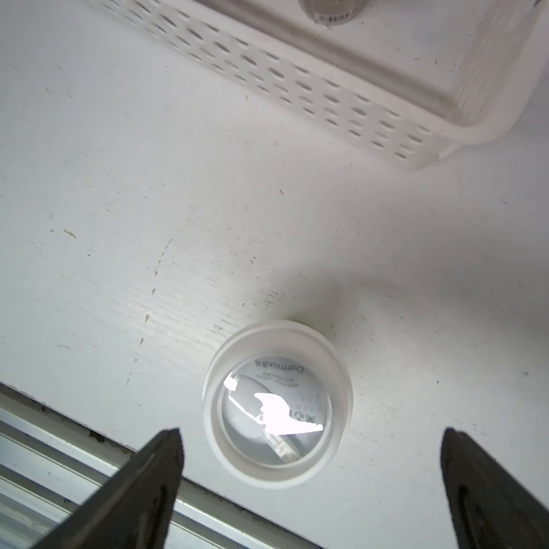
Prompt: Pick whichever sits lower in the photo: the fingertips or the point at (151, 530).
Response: The point at (151, 530) is lower in the photo.

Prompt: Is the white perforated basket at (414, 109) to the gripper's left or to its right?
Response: I'm going with right.

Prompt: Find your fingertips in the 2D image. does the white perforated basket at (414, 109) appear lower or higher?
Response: In the 2D image, the white perforated basket at (414, 109) appears higher than the fingertips.

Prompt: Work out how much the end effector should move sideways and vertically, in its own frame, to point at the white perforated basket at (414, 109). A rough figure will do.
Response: Go 4cm to the right and 9cm up.

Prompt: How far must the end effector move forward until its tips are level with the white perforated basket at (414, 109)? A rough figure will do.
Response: Roughly 7cm.

